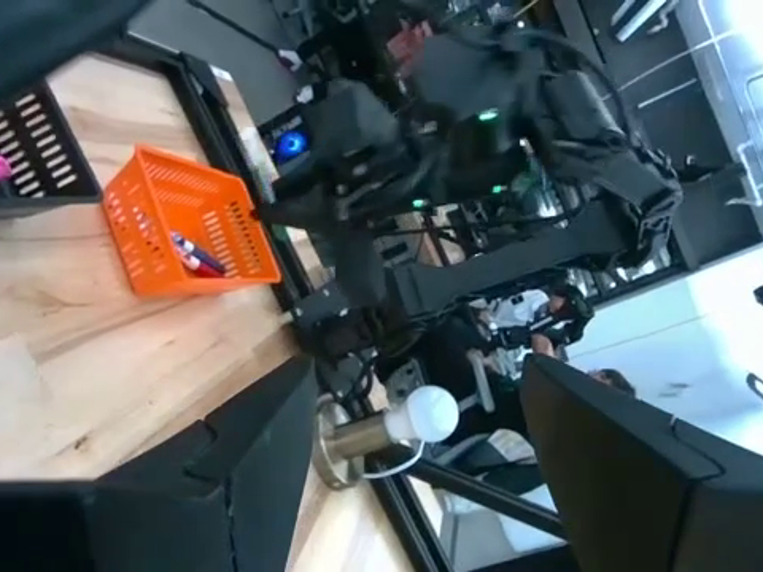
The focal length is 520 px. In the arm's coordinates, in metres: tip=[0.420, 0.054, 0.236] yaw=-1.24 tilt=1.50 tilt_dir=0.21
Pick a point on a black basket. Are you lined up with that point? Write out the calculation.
Black basket: at (53, 181)
Where the gripper would land, going straight down: left of the picture
Offset right in the picture ≈ -0.090 m, ignoring height (the point only appears right of the landing spot because of the viewpoint)
Offset up in the picture ≈ 0.229 m
Picture right, in the arm's axes = (cos(yaw), sin(yaw)) = (cos(-1.24), sin(-1.24)) = (0.325, -0.946)
Picture up, in the arm's axes = (-sin(yaw), cos(yaw)) = (0.946, 0.325)
Move = offset right × picture right + offset up × picture up = -0.090 × (0.325, -0.946) + 0.229 × (0.946, 0.325) = (0.187, 0.160) m
Goal = tip + move = (0.420, 0.054) + (0.187, 0.160) = (0.607, 0.214) m
Length of the move = √(0.187² + 0.160²) = 0.246 m
Lined up (within 0.02 m)? 0.246 ≥ 0.02, so no
